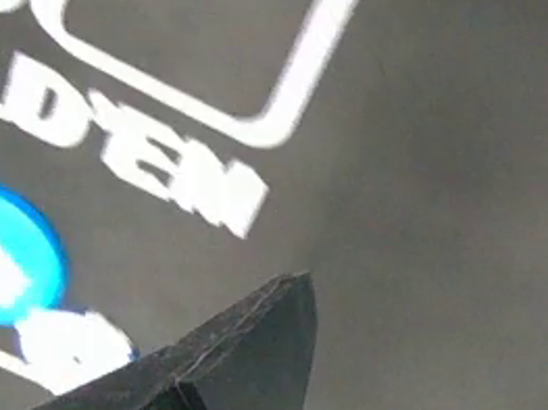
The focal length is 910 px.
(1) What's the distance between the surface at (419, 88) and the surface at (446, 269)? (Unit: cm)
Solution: My estimate is 5.9cm.
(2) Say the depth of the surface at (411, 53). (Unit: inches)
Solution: It's 9.3in away.
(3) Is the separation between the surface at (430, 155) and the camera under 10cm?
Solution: no
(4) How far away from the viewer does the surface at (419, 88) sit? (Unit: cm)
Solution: It's roughly 24.1cm from the lens.
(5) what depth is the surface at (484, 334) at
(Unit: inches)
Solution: I'd say 10.9in.
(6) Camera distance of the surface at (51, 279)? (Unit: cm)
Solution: It's roughly 31.2cm from the lens.
